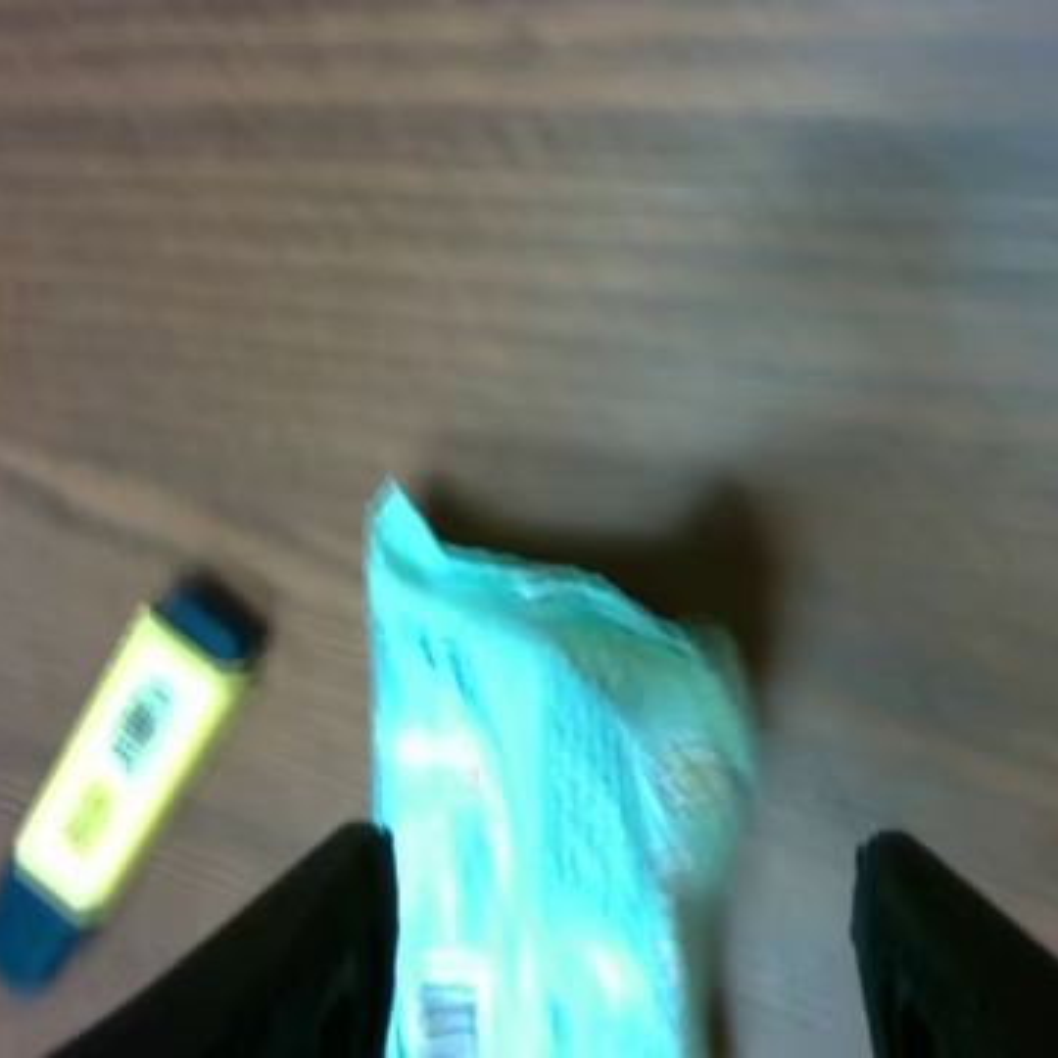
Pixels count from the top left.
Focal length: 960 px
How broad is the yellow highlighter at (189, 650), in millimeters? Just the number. 26
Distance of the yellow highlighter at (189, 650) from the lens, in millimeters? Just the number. 199
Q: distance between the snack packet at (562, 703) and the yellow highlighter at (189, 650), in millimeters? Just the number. 92
